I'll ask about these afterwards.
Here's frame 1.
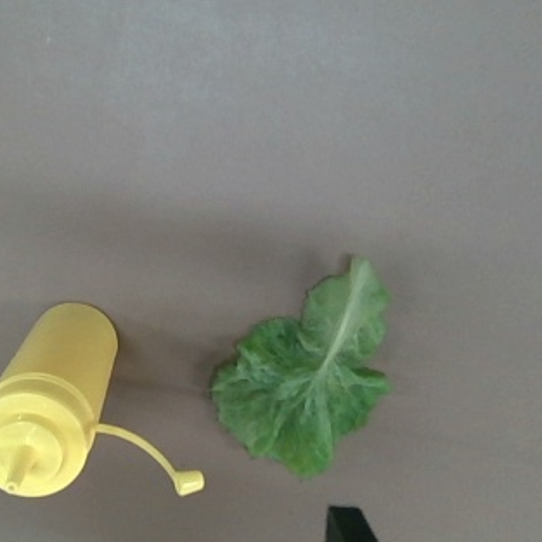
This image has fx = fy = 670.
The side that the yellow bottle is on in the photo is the left.
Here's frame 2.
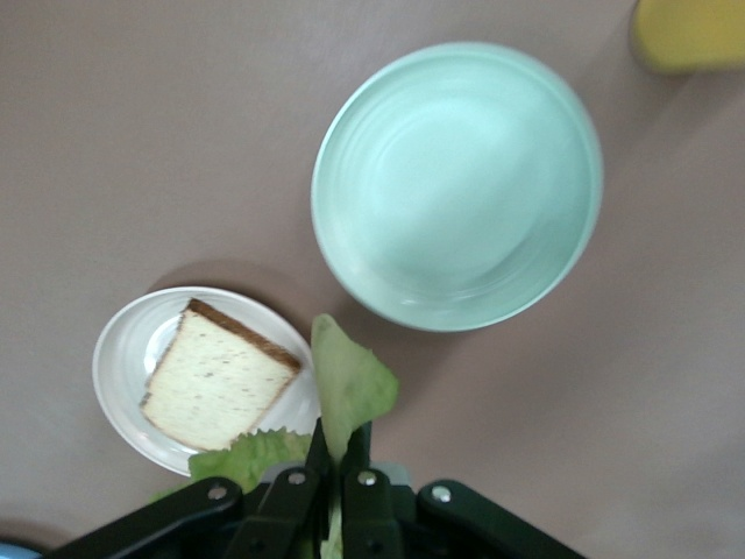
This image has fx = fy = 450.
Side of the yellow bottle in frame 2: right.
